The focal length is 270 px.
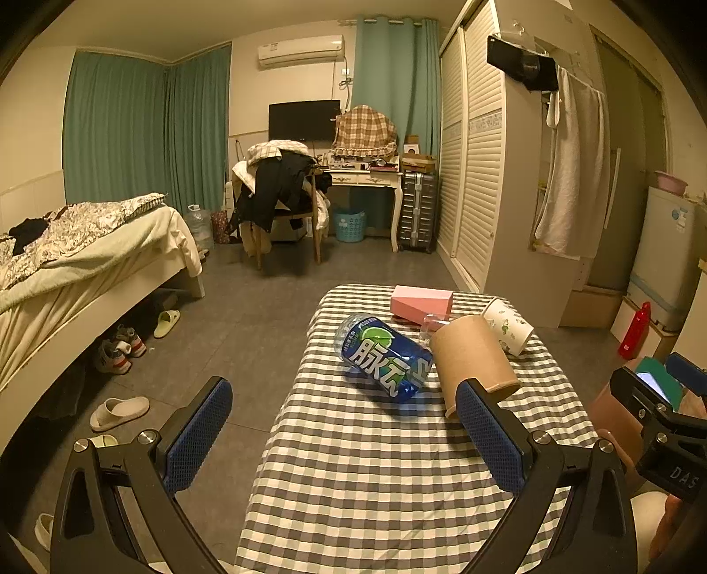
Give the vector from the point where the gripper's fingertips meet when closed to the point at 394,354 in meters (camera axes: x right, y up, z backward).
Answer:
(0.054, -0.020, -0.148)

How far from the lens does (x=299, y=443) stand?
246mm

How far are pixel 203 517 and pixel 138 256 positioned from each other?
3.592 ft

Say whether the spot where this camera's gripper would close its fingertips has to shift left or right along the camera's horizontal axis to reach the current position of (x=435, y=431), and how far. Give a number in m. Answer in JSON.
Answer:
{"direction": "right", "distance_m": 0.099}

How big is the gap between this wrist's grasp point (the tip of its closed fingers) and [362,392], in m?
0.197

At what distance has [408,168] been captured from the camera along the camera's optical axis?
6.936ft

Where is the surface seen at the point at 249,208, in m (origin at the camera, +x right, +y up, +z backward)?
(-0.627, 0.629, -1.672)

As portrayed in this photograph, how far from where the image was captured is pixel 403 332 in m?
0.422

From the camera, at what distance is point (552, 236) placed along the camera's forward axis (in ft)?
3.367

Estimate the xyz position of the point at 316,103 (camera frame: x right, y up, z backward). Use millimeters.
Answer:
(-269, 1958, -2145)

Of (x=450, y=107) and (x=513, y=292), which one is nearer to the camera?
(x=513, y=292)

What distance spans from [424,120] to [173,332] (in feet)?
8.886

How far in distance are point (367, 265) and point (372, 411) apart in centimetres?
185.3

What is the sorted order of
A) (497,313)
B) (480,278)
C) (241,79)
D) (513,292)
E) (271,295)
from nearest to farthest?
(497,313) < (513,292) < (480,278) < (271,295) < (241,79)

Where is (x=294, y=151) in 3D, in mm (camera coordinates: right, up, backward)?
(-312, 953, -1511)

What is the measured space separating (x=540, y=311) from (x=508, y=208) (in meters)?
0.650

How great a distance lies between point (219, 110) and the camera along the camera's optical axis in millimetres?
2322

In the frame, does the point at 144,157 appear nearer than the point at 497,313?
No

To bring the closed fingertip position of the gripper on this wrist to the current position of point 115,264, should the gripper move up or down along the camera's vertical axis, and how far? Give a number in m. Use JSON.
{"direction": "up", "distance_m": 0.194}

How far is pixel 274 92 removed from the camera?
2157 mm

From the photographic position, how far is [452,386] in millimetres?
238

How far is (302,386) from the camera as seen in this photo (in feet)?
1.042

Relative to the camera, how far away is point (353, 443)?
248mm

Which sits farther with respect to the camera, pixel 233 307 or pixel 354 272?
pixel 354 272

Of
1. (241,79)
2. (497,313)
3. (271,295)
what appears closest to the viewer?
(497,313)

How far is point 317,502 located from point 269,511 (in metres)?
0.043

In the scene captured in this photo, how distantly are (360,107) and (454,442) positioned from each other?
2.761 metres
